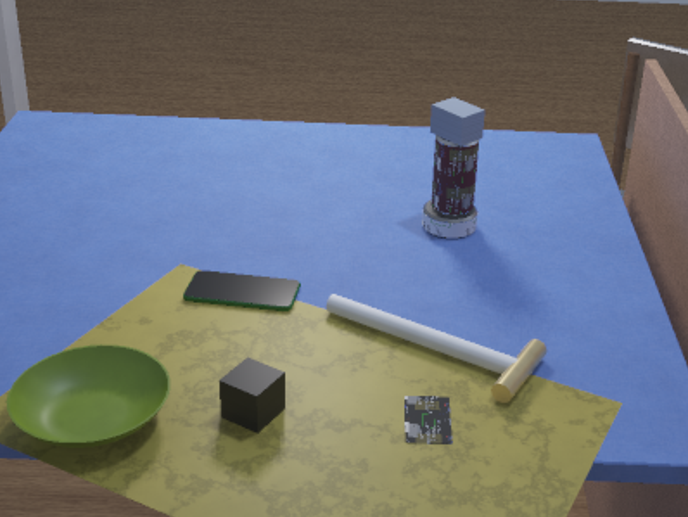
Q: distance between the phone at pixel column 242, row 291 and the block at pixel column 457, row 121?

39 cm

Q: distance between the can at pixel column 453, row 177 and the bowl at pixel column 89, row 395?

62 cm

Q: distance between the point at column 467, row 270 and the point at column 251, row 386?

45 cm

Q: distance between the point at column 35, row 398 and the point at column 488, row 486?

53 cm

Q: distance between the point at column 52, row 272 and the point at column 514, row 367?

67 cm

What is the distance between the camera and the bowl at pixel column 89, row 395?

127 cm

